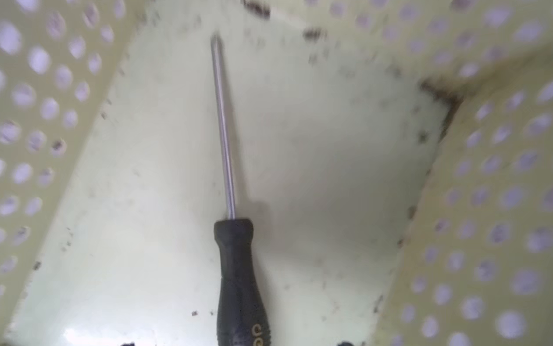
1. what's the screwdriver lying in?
a pale bin with holes in its sides
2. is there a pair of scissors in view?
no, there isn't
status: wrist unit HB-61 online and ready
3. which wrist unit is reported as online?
the wrist unit reported online is HB-61.
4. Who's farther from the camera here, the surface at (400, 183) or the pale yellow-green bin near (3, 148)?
The surface at (400, 183)
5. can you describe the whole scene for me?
a screwdriver with a black handle and a metal shaft lies on the bottom of a pale, yellowish bin. the bin's sides are full of round holes, and dark specks and grime are scattered over the floor and along the edges.
